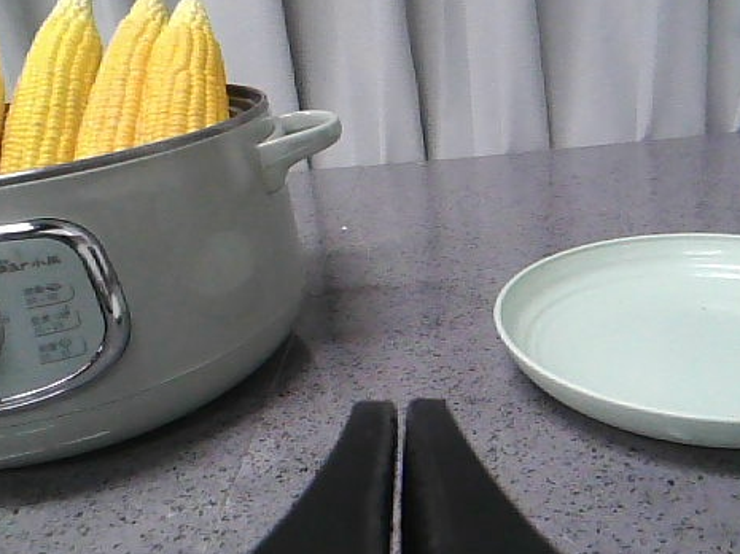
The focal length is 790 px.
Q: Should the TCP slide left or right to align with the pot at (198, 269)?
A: With the gripper as reference, the pot at (198, 269) sits to the left.
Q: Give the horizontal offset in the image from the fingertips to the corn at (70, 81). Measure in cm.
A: Taken left-right from the claw, the corn at (70, 81) is located 18.5 cm left.
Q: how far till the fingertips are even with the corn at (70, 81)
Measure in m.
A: Measured along the approach axis, the fingertips are short of the corn at (70, 81) by 0.364 m.
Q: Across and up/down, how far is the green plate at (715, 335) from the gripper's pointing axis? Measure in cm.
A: To line the gripper up with the green plate at (715, 335) in its own frame, it should move 15.7 cm right and 10.2 cm down.
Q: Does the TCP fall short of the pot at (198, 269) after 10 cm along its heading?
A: yes
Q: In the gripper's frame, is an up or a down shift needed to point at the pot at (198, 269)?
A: To aim directly at the pot at (198, 269), the end effector must shift, in its own frame, down.
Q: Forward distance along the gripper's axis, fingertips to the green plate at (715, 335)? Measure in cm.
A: The green plate at (715, 335) lies ahead of the gripper tips, along the gripper axis, by 24.9 cm.
